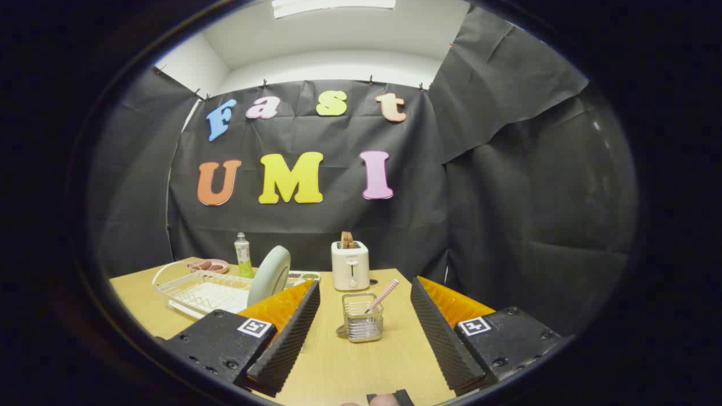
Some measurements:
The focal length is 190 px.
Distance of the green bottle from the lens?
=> 59.1 centimeters from the camera.
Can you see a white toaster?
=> Yes
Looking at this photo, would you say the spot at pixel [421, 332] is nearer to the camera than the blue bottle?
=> I can't answer that: there isn't a blue bottle in the photo.
